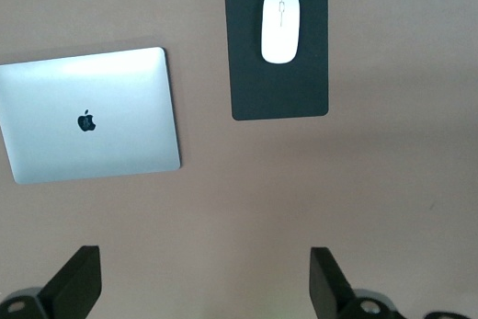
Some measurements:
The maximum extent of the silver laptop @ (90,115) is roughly 307 mm.
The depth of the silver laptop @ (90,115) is 612 mm.
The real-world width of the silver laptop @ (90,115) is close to 211 mm.
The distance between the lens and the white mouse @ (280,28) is 555 mm.
